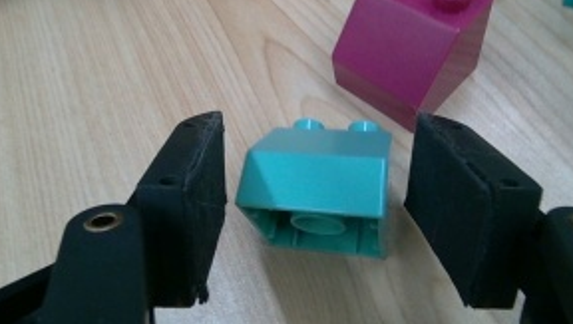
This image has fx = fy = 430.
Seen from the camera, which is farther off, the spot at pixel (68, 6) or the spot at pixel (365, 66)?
the spot at pixel (68, 6)
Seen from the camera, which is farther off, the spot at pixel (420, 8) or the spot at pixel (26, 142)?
the spot at pixel (26, 142)
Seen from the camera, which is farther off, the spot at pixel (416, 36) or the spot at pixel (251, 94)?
the spot at pixel (251, 94)
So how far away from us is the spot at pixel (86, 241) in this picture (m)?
0.064 m
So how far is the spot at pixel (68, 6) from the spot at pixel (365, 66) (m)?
0.147 m
